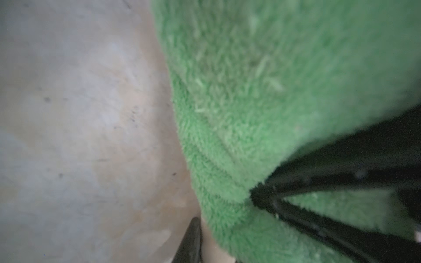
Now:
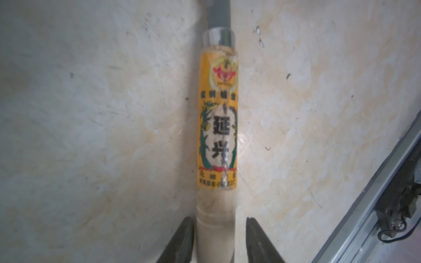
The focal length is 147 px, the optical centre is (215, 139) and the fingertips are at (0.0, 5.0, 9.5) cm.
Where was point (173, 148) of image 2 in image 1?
[162, 222]
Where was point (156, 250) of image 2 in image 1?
out of view
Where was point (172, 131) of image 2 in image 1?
[160, 207]
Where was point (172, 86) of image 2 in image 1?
[159, 166]
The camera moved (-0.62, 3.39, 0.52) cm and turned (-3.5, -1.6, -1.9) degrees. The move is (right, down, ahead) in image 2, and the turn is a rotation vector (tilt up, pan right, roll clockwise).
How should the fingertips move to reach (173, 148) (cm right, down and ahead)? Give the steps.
In image 1: (162, 222)
Lens distortion: small, but non-square pixels can throw off triangulation
Estimated depth ≈ 8.3 cm
Right of the camera = (x - centre x) * depth / focal length = (173 - 215) * 8.3 / 147 = -2.4 cm
Down from the camera = (y - centre y) * depth / focal length = (148 - 139) * 8.3 / 147 = 0.5 cm
Offset = (right, down, depth) - fingertips = (-2.4, 0.5, 8.3) - (0.0, 5.0, 9.5) = (-2.4, -4.5, -1.2) cm
Between the fingers? no
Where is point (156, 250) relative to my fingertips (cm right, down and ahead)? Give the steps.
In image 1: out of view, so can't triangulate
Estimated depth ≈ 8.6 cm
Right of the camera ≈ -3.5 cm
Down from the camera ≈ 6.1 cm
Offset = (right, down, depth) - fingertips = (-3.5, 6.1, 8.6) - (0.0, 5.0, 9.5) = (-3.5, 1.1, -0.9) cm
Between the fingers? maybe
